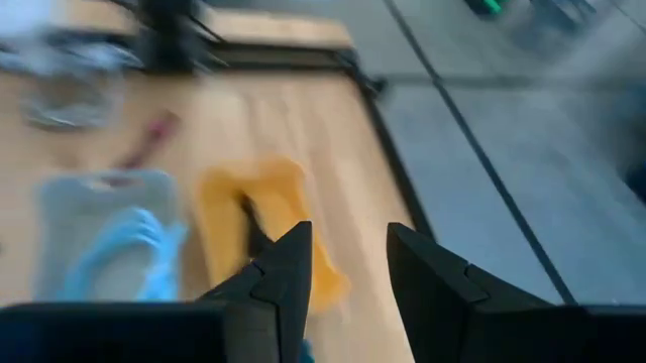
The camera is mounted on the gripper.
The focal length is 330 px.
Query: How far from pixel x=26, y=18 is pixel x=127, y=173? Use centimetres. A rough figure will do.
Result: 20
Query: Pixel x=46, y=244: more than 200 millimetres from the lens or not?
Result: yep
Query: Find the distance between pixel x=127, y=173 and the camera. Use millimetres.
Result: 385
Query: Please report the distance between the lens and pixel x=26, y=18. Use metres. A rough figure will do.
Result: 0.36
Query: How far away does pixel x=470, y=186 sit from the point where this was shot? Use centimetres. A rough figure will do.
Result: 181
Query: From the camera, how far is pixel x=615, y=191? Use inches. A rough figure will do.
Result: 82
